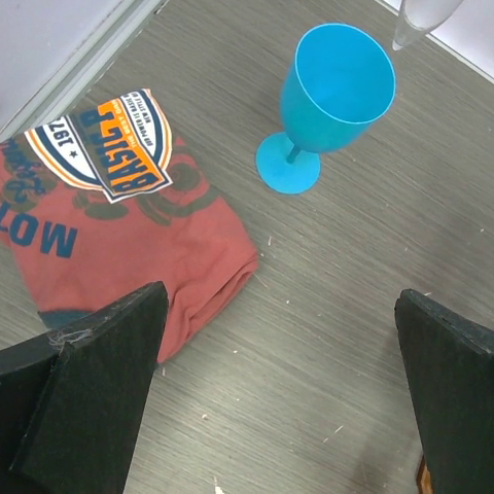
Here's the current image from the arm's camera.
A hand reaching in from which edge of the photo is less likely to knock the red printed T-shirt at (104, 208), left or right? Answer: right
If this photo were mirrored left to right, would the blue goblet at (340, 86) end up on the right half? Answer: no
